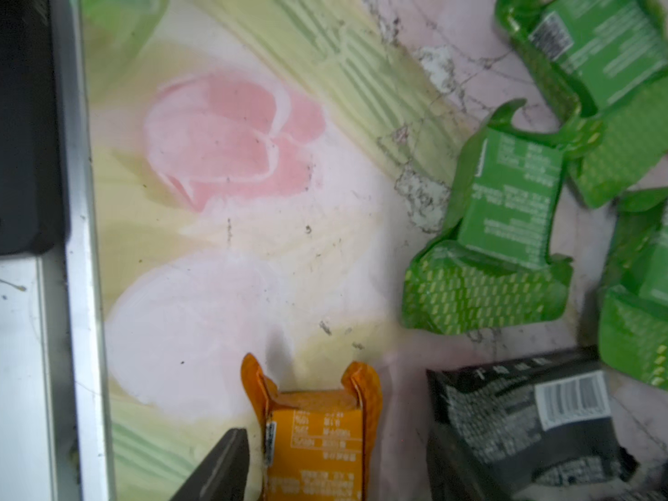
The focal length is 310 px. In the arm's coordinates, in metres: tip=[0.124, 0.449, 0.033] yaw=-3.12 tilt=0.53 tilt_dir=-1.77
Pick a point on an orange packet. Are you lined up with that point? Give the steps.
Orange packet: pixel (313, 465)
Going straight down, the gripper lands at: (336, 441)
Offset right in the picture ≈ -0.007 m
Offset up in the picture ≈ -0.008 m
Picture right, in the arm's axes = (cos(yaw), sin(yaw)) = (cos(-3.12), sin(-3.12)) = (-1.000, -0.022)
Picture up, in the arm's axes = (-sin(yaw), cos(yaw)) = (0.022, -1.000)
Move = offset right · picture right + offset up · picture up = -0.007 · (-1.000, -0.022) + (-0.008) · (0.022, -1.000) = (0.007, 0.008) m
New position = tip + move = (0.124, 0.449) + (0.007, 0.008) = (0.131, 0.457) m
Distance to move = √(0.007² + 0.008²) = 0.011 m
Lined up (within 0.02 m)? 0.011 < 0.02, so yes
